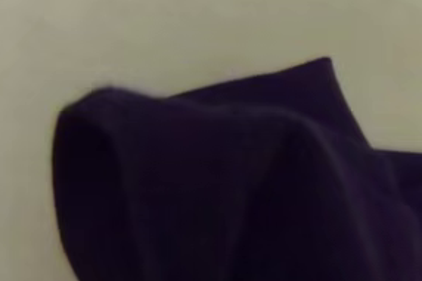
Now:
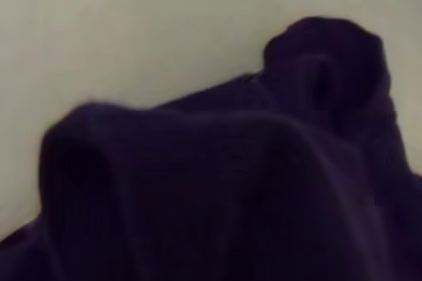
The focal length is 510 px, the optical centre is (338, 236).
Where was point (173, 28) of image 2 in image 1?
out of view
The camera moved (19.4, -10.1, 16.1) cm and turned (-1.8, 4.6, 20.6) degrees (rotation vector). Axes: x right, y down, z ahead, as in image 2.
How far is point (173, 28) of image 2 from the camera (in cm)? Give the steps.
In image 1: out of view, so can't triangulate
Depth by eye: about 24.9 cm
